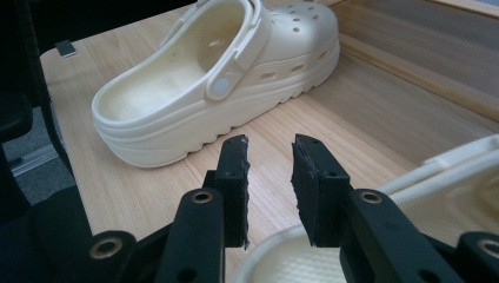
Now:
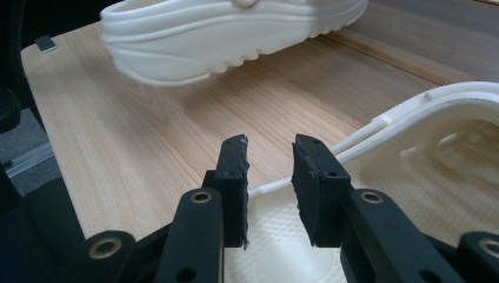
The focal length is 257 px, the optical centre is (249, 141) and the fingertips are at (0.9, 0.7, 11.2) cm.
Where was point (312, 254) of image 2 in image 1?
out of view
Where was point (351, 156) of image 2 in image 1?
[401, 200]
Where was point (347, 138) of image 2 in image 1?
[397, 180]
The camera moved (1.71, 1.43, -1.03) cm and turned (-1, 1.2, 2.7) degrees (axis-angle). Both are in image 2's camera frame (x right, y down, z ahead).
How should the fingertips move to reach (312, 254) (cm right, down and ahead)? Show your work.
Same point in image 1: out of view, so can't triangulate
Depth ≈ 15.3 cm
Right of the camera = (x - centre x) · depth / focal length = (312 - 249) · 15.3 / 257 = 3.8 cm
Down from the camera = (y - centre y) · depth / focal length = (254 - 141) · 15.3 / 257 = 6.7 cm
Offset = (right, down, depth) - fingertips = (3.8, 6.7, 15.3) - (0.9, 0.7, 11.2) = (2.9, 6.0, 4.1) cm
Between the fingers? no
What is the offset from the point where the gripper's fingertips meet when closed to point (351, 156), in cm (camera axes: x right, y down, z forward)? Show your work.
Same point in image 1: (401, 200)
Lens distortion: small
With the camera's turn undone = (401, 200) rotated by (1, -1.2, -2.7) degrees = (396, 188)
Shift in x = 396 - 351 = 45 px
Pixels from centre = 396 - 249 = 147 px
Depth = (focal length · move right - pixels from centre · move ahead) / shift = (257 · 1.71 - 147 · (-1.03)) / 45 = (439.47 - (-151.41)) / 45 = 590.88 / 45 = 13.1 cm
Right of the camera = (x - centre x) · depth / focal length = (351 - 249) · 13.1 / 257 = 5.2 cm
Down from the camera = (y - centre y) · depth / focal length = (156 - 141) · 13.1 / 257 = 0.8 cm
Offset = (right, down, depth) - fingertips = (5.2, 0.8, 13.1) - (0.9, 0.7, 11.2) = (4.3, 0.1, 1.9) cm
Between the fingers? no
